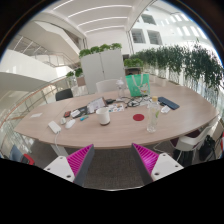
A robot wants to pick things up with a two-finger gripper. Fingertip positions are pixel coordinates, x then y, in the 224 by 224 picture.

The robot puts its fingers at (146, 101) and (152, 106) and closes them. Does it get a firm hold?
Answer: No

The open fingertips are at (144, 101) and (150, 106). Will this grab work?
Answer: No

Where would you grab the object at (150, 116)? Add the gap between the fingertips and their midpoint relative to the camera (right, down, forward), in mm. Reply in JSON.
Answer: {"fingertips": [[149, 100], [160, 104]], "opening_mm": 70, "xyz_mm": [225, -47, 425]}

